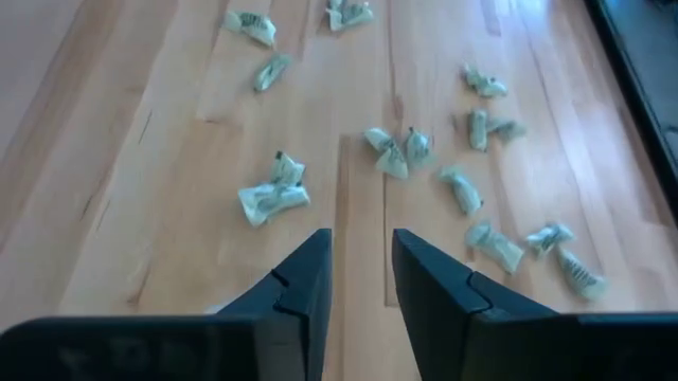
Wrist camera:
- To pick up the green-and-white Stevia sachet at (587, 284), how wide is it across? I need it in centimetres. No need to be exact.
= 2
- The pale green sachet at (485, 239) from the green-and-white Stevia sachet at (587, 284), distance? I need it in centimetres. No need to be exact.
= 10
